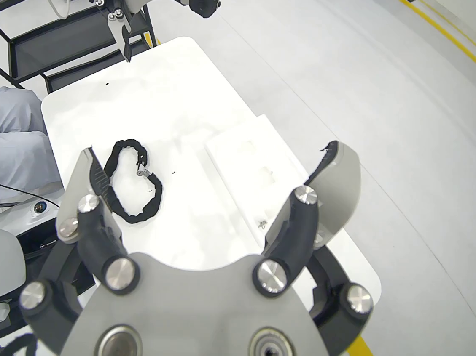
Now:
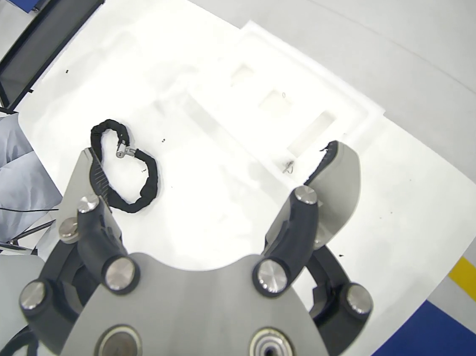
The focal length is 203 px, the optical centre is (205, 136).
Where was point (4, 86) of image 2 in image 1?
[17, 57]
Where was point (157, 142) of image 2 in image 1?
[168, 172]
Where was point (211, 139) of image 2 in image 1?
[210, 184]
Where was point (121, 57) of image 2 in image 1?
[159, 94]
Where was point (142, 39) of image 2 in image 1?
[181, 88]
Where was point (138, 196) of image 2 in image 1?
[140, 211]
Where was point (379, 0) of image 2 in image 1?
[349, 116]
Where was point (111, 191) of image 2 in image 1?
[114, 198]
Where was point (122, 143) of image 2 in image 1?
[142, 163]
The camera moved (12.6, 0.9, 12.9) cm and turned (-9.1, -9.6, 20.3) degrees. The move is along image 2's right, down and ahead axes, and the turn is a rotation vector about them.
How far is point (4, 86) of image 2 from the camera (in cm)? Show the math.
In image 1: (17, 57)
Lens distortion: too large to triangulate
Depth by eye: about 102.3 cm
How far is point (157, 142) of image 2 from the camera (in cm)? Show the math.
In image 1: (168, 172)
Lens distortion: small
Without the rotation = (168, 172) rotated by (9.1, 9.6, -20.3) degrees = (211, 144)
Shift in x = 211 - 157 = 54 px
Pixels from centre = 211 - 205 = 6 px
Depth = (focal length * move right - pixels from centre * move ahead) / shift = (203 * 12.6 - 6 * 12.9) / 54 = (2557.8 - 77.4) / 54 = 2480.4 / 54 = 45.9 cm
